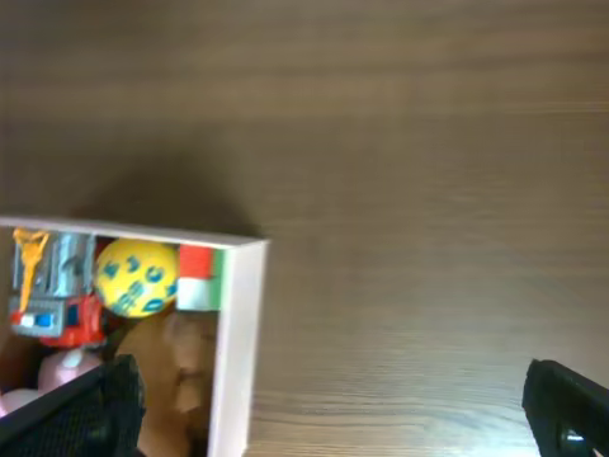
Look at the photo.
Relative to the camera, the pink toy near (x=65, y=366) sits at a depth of 32 cm.
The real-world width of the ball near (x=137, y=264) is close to 5 cm.
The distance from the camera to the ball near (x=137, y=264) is 29 cm.
